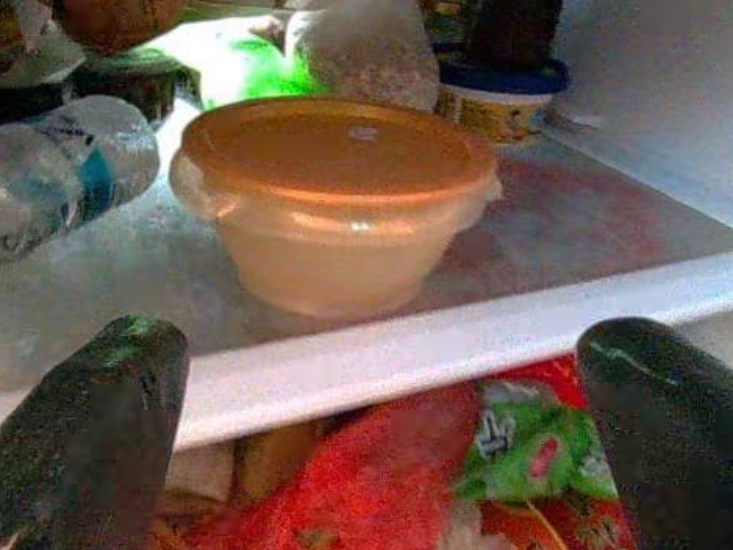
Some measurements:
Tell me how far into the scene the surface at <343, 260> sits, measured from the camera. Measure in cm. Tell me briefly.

The depth is 23.3 centimeters.

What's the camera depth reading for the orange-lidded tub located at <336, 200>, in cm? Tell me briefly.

Maybe 22.0 centimeters.

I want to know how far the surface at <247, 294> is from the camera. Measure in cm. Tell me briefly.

Approximately 26.8 centimeters.

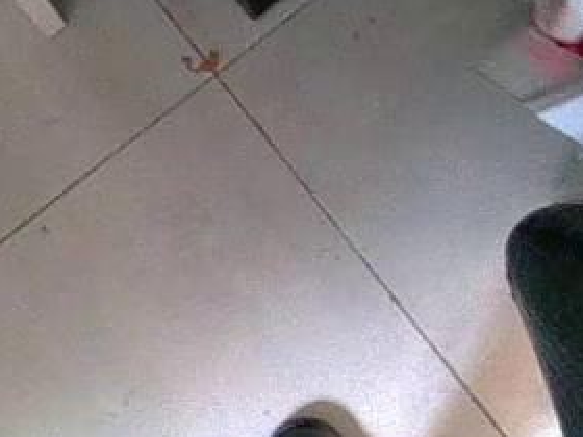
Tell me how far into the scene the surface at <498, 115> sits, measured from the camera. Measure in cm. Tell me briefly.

The depth is 67.8 centimeters.

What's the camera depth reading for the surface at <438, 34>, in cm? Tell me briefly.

Maybe 67.7 centimeters.

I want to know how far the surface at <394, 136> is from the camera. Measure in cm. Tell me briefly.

Approximately 67.2 centimeters.

